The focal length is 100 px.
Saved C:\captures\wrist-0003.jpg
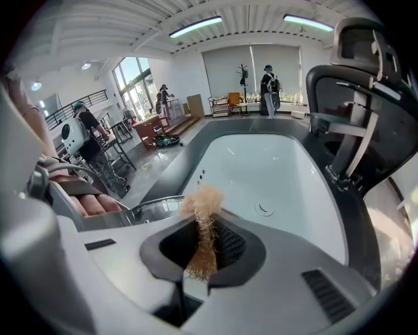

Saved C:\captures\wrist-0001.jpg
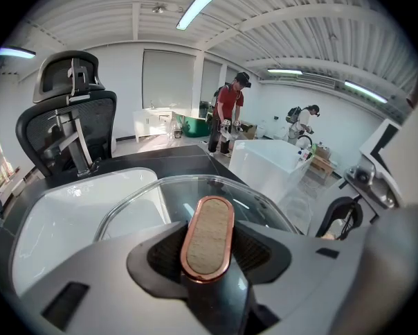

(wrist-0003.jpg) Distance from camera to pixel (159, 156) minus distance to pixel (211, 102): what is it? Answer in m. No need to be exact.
-1.4 metres.
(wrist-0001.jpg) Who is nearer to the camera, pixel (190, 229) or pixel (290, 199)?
Pixel (190, 229).
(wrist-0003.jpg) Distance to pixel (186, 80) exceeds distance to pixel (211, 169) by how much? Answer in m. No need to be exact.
2.8 metres.
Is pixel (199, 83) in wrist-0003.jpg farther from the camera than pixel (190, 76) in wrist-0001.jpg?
Yes.
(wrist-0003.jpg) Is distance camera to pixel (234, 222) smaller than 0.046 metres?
No.
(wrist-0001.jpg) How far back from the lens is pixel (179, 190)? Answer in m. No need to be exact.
0.2 metres.
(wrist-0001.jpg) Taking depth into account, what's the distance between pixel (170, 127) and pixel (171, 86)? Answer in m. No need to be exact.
1.3 metres.
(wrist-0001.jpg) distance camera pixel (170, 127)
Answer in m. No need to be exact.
2.7 metres.
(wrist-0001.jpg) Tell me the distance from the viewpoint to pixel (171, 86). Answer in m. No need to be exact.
2.6 metres.
